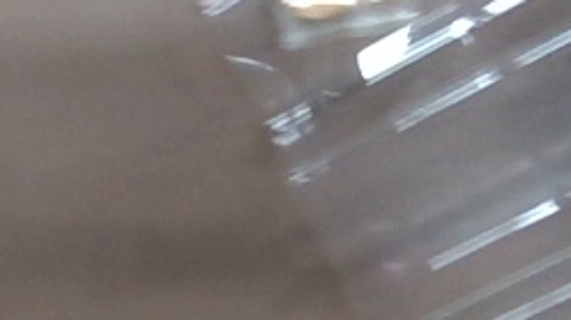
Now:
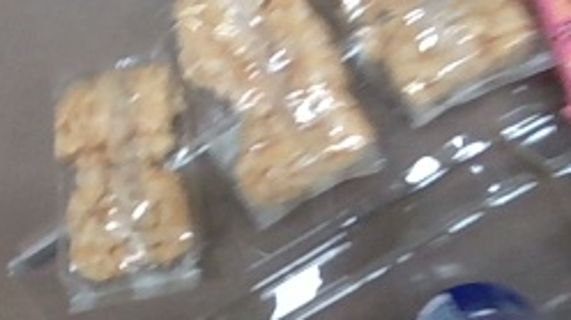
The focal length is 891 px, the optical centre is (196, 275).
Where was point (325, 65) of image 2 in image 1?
out of view
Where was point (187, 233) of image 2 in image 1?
out of view
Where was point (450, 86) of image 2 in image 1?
out of view
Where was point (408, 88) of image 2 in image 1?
out of view
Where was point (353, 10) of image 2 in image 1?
out of view
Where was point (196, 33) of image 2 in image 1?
out of view
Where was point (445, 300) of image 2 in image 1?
out of view
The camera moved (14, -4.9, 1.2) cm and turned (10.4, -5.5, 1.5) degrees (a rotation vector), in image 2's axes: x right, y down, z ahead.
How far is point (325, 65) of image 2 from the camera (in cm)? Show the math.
In image 1: out of view, so can't triangulate
Depth ≈ 38.8 cm
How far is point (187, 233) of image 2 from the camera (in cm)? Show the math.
In image 1: out of view, so can't triangulate
Depth ≈ 40.7 cm
